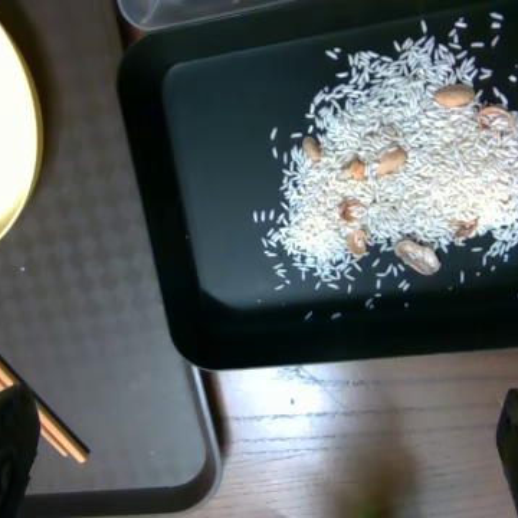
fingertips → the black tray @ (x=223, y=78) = 22 centimetres
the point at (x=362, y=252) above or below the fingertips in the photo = above
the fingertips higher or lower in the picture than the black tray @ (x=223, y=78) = lower
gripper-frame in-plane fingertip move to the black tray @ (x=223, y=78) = 2 centimetres to the left, 5 centimetres up
